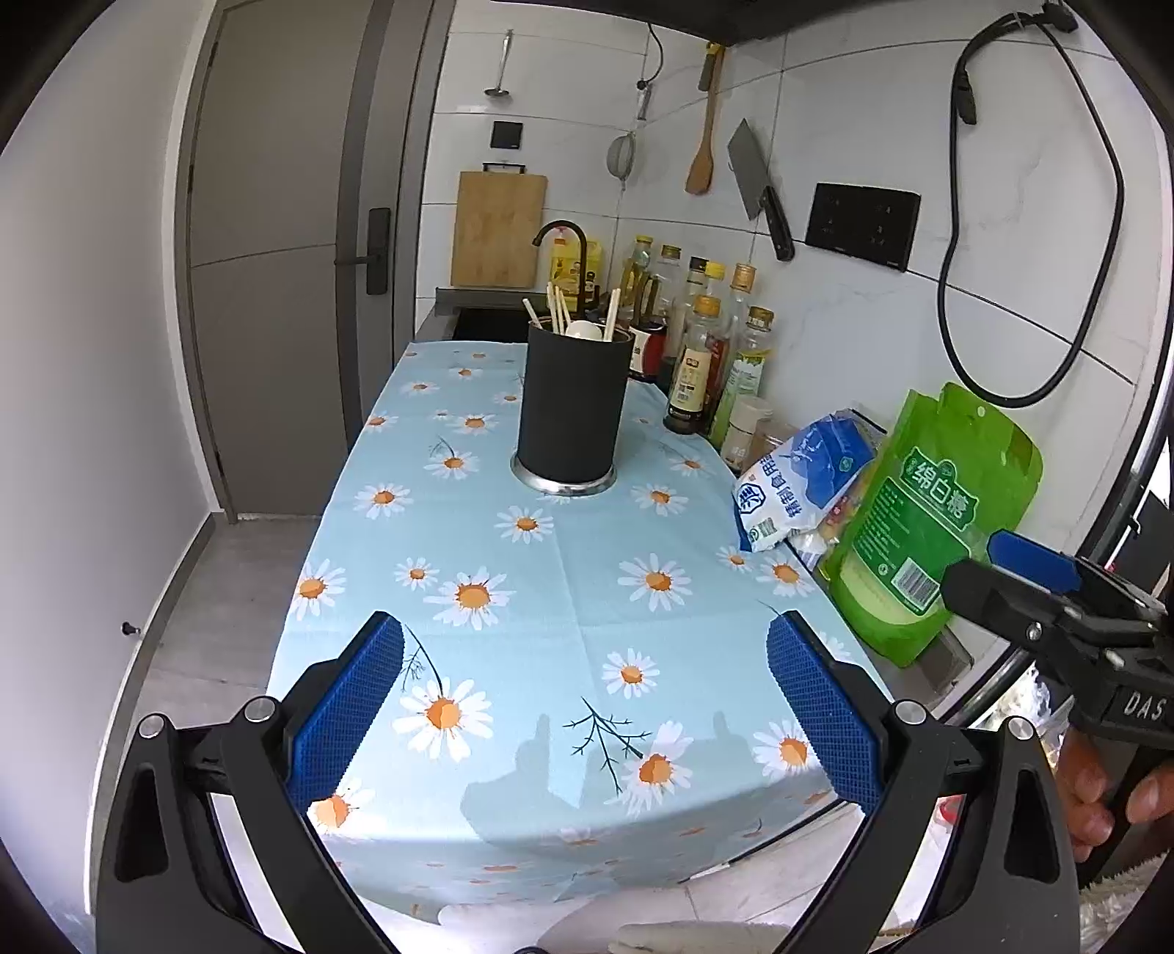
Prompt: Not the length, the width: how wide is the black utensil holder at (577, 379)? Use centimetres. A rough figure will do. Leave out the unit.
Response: 10

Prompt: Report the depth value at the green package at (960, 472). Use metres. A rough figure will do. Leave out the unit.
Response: 0.27

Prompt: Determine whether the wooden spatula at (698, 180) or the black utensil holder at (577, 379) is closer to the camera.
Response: black utensil holder

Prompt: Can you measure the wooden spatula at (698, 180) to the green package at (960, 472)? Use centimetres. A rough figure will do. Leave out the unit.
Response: 73

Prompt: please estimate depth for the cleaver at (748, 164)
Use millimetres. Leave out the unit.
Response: 540

